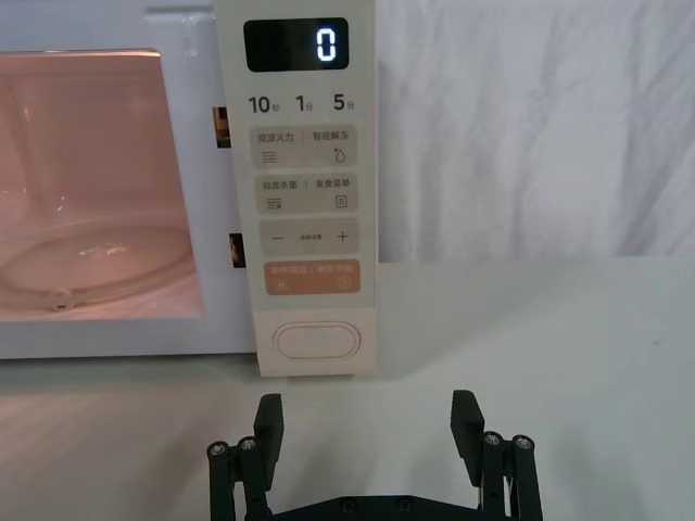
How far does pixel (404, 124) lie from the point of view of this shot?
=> The camera is 521 mm from pixel (404, 124).
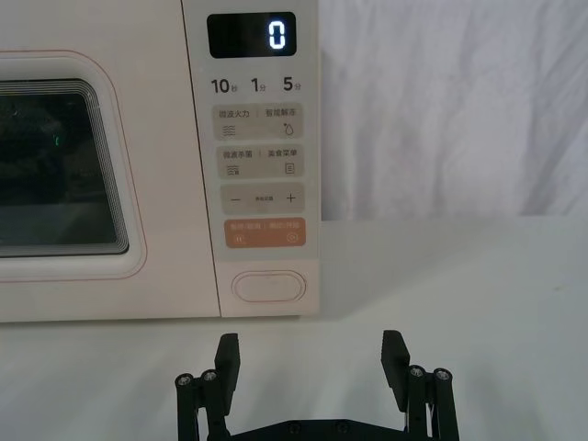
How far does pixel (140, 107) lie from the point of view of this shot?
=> The camera is 229 mm from pixel (140, 107).
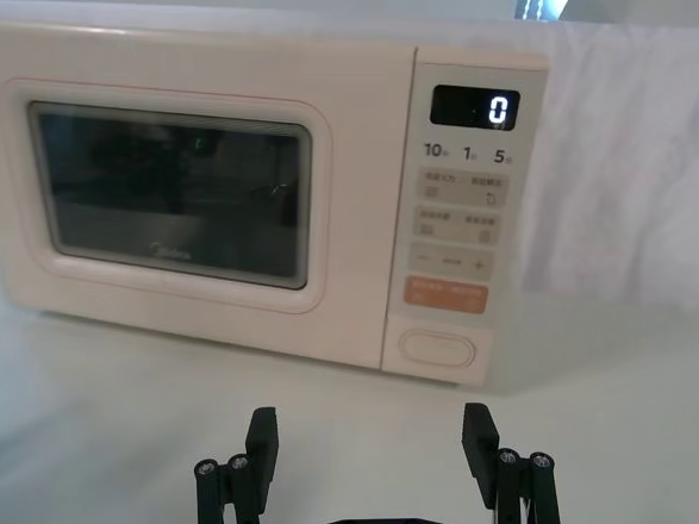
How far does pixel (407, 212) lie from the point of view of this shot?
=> The camera is 317 mm from pixel (407, 212).
